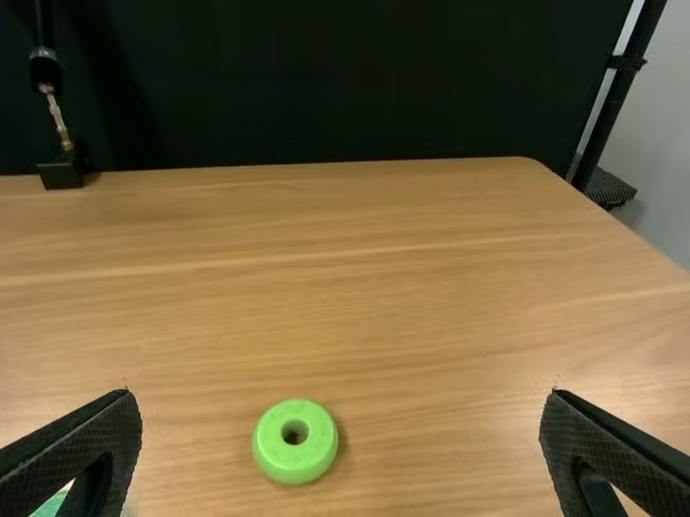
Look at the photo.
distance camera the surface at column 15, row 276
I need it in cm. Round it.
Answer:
The camera is separated from the surface at column 15, row 276 by 40 cm.
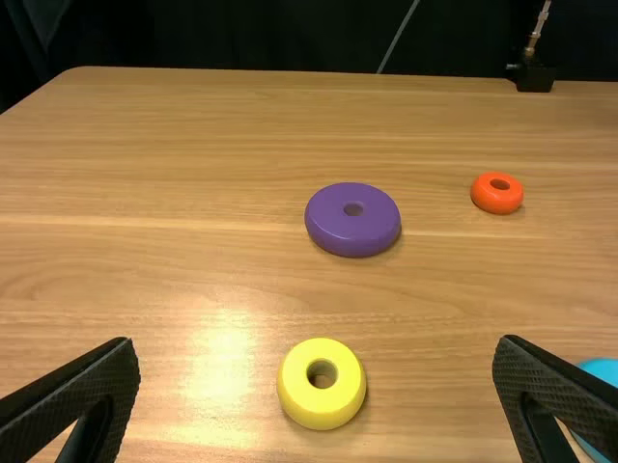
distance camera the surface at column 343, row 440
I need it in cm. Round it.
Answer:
The camera is separated from the surface at column 343, row 440 by 19 cm.
